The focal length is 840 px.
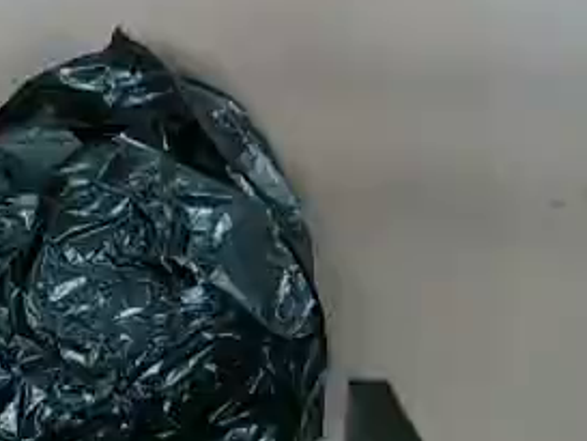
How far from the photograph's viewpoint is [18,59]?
564 mm

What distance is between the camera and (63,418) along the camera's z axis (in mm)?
631

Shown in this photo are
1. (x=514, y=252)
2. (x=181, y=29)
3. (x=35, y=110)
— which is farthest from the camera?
(x=514, y=252)

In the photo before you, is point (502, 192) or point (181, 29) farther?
point (502, 192)

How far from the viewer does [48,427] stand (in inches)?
24.80

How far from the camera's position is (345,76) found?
0.608 m

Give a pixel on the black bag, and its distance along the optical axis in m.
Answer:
[102, 347], 0.624 m

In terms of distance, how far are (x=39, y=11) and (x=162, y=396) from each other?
0.993 ft

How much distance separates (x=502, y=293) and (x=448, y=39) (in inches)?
7.84

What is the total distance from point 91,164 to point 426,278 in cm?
29.6

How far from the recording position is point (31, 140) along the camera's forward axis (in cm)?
46.5

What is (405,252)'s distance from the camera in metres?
0.655

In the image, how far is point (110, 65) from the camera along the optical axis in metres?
0.497

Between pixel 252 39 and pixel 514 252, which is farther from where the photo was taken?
pixel 514 252

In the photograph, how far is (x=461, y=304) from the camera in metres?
0.674

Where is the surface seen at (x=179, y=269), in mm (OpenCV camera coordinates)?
(-84, 36, 614)

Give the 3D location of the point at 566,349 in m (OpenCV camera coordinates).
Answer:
(0.205, 0.096, 0.699)

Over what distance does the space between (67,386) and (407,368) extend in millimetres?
260
